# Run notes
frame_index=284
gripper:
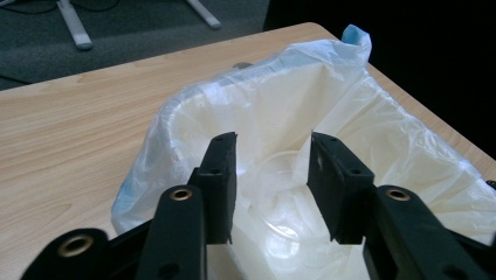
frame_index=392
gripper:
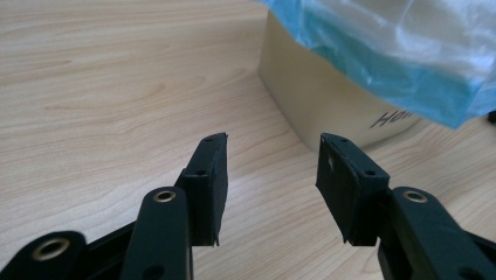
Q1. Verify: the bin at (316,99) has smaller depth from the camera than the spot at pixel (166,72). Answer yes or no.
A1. yes

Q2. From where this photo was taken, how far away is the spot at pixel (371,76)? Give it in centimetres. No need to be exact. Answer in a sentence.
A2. Its depth is about 14 centimetres.

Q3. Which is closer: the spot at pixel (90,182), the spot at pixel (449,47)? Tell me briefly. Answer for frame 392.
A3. Going with the spot at pixel (449,47).

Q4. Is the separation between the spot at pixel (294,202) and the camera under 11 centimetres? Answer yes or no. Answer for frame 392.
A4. no

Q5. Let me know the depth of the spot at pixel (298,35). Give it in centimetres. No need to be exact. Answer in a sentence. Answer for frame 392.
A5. The camera is 17 centimetres from the spot at pixel (298,35).

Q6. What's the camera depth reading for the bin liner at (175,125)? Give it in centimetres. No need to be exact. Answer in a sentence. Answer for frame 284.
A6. Its depth is about 14 centimetres.

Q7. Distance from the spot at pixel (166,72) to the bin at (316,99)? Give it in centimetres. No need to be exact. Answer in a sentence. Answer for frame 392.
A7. The distance is about 16 centimetres.

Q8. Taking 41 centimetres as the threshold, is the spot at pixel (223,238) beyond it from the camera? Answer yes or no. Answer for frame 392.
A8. no

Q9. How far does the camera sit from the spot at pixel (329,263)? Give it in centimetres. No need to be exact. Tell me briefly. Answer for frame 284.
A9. Approximately 24 centimetres.

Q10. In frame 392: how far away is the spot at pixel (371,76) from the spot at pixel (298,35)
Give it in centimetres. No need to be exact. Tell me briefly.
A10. roughly 5 centimetres

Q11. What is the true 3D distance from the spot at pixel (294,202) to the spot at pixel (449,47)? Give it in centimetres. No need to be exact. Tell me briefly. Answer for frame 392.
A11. Roughly 14 centimetres in a straight line.

